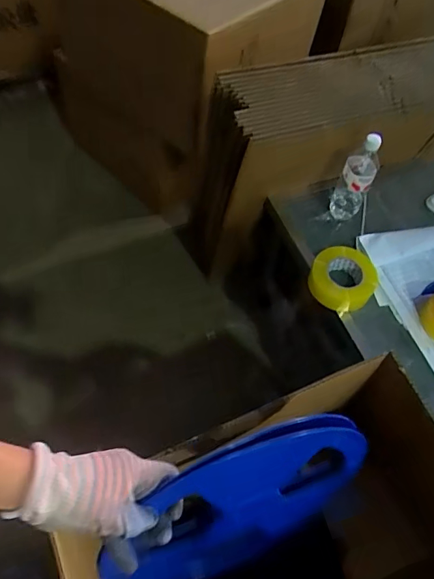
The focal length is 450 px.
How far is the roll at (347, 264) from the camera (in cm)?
98.4
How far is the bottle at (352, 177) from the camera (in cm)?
101.7
